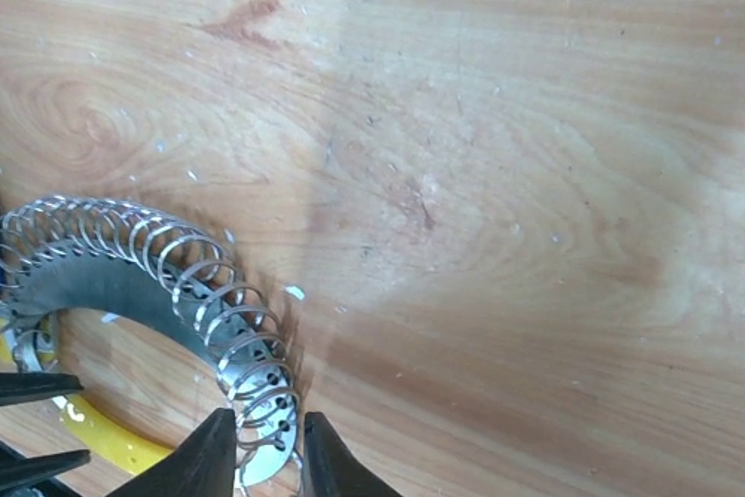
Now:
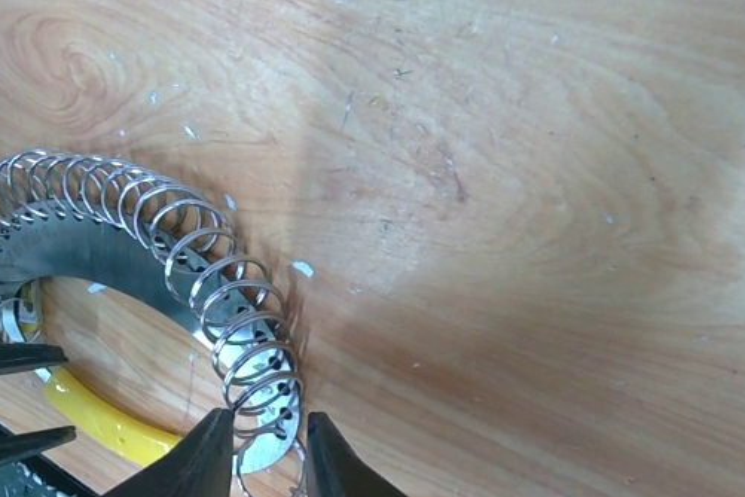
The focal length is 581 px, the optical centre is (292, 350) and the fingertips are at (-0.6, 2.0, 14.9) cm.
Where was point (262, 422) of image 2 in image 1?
[262, 434]
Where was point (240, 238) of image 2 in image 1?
[239, 268]
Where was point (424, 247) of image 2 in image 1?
[400, 269]
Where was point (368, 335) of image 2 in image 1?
[354, 350]
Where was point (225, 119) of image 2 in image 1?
[223, 164]
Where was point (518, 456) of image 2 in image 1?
[492, 454]
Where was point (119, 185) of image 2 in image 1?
[130, 224]
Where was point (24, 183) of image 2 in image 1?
[44, 225]
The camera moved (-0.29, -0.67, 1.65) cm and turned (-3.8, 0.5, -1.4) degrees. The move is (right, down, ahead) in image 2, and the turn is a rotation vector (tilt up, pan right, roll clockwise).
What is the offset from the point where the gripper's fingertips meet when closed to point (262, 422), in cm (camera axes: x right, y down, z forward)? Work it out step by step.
Match in image 1: (262, 434)
Lens distortion: small
With the camera's turn undone = (262, 434) rotated by (3.8, -0.5, 1.4) degrees = (256, 394)
Disparity in y = 394 - 422 = -28 px
Pixels from centre = 394 - 350 = 44 px
Depth = (focal length * move down - pixels from centre * move ahead) / disparity = (581 * (-0.67) - 44 * 1.65) / (-28) = (-389.27 - 72.6) / (-28) = -461.87 / (-28) = 16.5 cm
Right of the camera = (x - centre x) * depth / focal length = (262 - 292) * 16.5 / 581 = -0.9 cm
Down from the camera = (y - centre y) * depth / focal length = (422 - 350) * 16.5 / 581 = 2.0 cm
From the fingertips = (right, down, depth) - fingertips = (-0.9, 2.0, 16.5) - (-0.6, 2.0, 14.9) = (-0.3, 0.0, 1.6) cm
Between the fingers? maybe
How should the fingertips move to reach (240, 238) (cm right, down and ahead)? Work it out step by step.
Match in image 1: (239, 268)
Lens distortion: small, but the point shifts too little to triangulate reliably
Depth by eye ≈ 15.6 cm
Right of the camera = (x - centre x) * depth / focal length = (240 - 292) * 15.6 / 581 = -1.4 cm
Down from the camera = (y - centre y) * depth / focal length = (238 - 350) * 15.6 / 581 = -3.0 cm
From the fingertips = (right, down, depth) - fingertips = (-1.4, -3.0, 15.6) - (-0.6, 2.0, 14.9) = (-0.8, -5.0, 0.7) cm
Between the fingers? no
